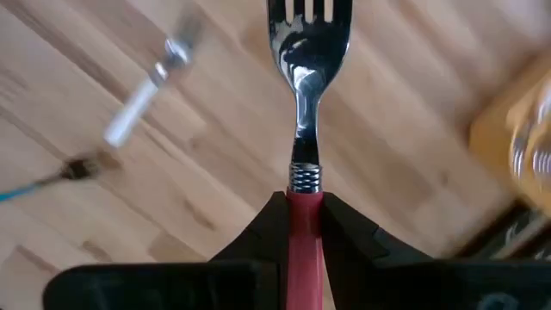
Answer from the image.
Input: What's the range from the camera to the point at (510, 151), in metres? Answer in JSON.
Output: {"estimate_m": 0.265}
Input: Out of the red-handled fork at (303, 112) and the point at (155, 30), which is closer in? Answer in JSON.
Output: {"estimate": "red-handled fork at (303, 112)"}
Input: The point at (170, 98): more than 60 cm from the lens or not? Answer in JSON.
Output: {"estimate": false}
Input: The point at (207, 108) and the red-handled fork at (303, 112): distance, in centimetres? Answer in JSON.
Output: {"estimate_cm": 23.3}
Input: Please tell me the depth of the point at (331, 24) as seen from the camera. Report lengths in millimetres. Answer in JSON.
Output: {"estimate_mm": 90}
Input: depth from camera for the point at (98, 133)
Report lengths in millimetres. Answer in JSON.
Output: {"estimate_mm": 309}
